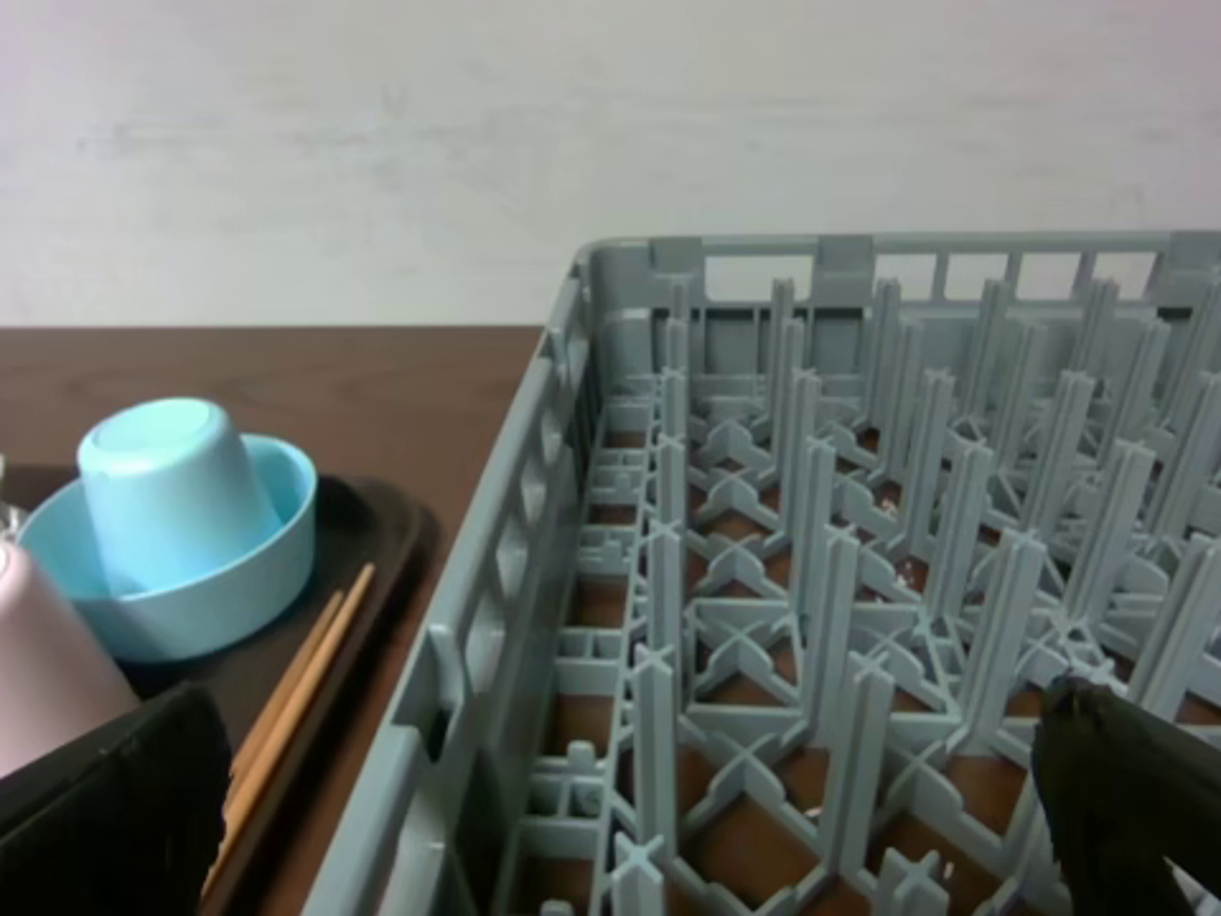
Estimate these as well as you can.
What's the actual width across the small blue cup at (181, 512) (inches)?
About 2.4 inches across.
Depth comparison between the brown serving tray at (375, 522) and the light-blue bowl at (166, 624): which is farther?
The brown serving tray, by depth.
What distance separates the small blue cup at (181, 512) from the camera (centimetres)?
Close to 31.0 centimetres.
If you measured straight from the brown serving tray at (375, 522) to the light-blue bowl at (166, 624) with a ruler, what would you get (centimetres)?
It comes to 10.3 centimetres.
